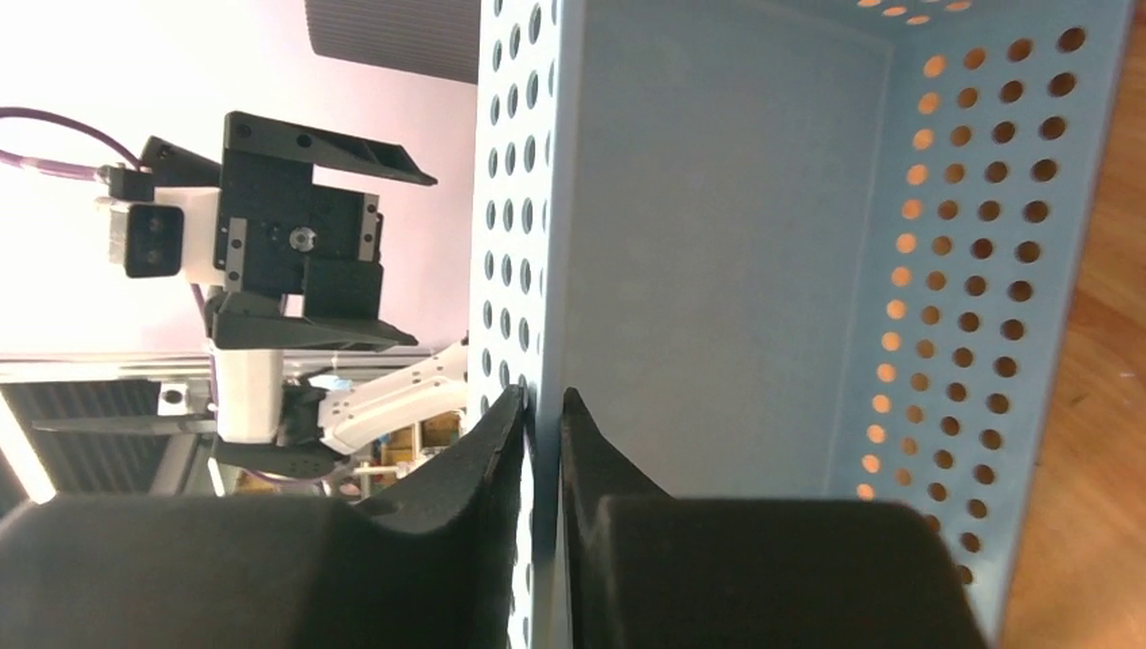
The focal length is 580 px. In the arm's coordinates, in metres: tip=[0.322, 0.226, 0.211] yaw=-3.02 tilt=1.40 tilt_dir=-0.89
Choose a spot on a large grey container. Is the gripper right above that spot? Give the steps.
Large grey container: pixel (781, 203)
Spot straight below the gripper: (1047, 396)
Offset right in the image ≈ -0.046 m
Offset up in the image ≈ 0.078 m
Image right, in the arm's axes = (cos(yaw), sin(yaw)) = (cos(-3.02), sin(-3.02)) = (-0.993, -0.121)
Image up, in the arm's axes = (-sin(yaw), cos(yaw)) = (0.121, -0.993)
Move = offset right * image right + offset up * image up = -0.046 * (-0.993, -0.121) + 0.078 * (0.121, -0.993) = (0.055, -0.072) m
Goal = tip + move = (0.322, 0.226) + (0.055, -0.072) = (0.377, 0.154) m
Distance to move = sqrt(0.055^2 + (-0.072)^2) = 0.091 m
Lined up (within 0.02 m)? 0.091 >= 0.02, so no
